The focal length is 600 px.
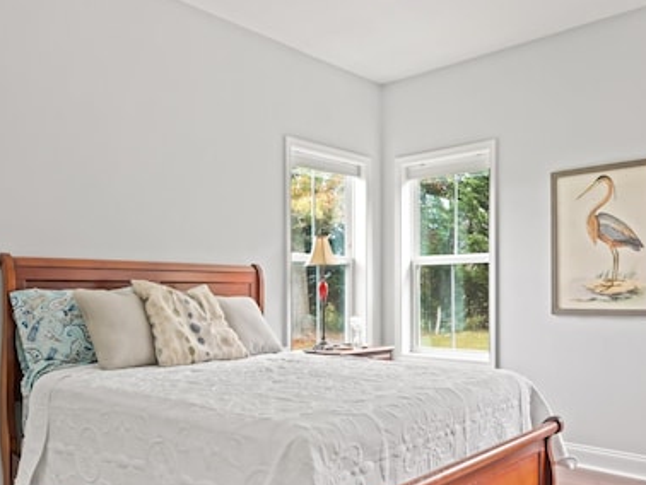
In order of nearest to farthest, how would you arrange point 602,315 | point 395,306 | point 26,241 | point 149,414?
point 149,414, point 26,241, point 602,315, point 395,306

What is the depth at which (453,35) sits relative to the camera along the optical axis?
416 centimetres

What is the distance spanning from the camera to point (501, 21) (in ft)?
12.9

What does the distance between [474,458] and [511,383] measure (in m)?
0.52

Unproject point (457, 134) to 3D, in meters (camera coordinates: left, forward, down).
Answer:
(-1.04, 4.65, -0.83)

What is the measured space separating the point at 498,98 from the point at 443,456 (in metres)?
3.11

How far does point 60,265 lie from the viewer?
3126mm

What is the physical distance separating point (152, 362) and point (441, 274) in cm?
267

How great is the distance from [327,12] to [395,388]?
8.69 ft

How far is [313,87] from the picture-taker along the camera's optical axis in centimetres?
466

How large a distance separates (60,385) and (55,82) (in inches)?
64.1

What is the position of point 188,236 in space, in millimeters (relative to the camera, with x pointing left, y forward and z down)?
(816, 3792, -29)

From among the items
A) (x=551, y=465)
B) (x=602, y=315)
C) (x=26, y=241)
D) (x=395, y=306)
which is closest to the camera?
(x=551, y=465)

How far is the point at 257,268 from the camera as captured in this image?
13.3 feet

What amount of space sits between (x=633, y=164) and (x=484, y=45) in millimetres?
1369

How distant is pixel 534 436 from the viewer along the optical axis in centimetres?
242

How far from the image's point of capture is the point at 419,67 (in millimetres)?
4804

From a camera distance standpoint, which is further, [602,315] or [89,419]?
[602,315]

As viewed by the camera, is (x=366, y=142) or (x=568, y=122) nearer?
(x=568, y=122)

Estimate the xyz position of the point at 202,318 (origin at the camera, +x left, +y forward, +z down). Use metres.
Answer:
(0.61, 3.13, 0.40)

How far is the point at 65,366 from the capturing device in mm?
2771

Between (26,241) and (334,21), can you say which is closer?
(26,241)

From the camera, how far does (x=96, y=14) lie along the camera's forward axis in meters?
3.46
